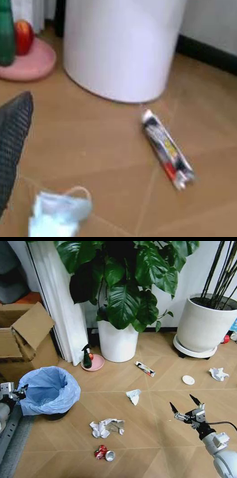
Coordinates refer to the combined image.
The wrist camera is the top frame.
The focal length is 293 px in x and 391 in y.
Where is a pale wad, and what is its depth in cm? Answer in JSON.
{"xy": [57, 220], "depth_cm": 47.5}
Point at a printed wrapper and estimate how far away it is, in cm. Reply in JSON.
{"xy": [167, 151], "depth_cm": 67.1}
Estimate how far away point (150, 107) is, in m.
0.85
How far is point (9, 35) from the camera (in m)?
0.81
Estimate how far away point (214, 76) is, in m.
1.14
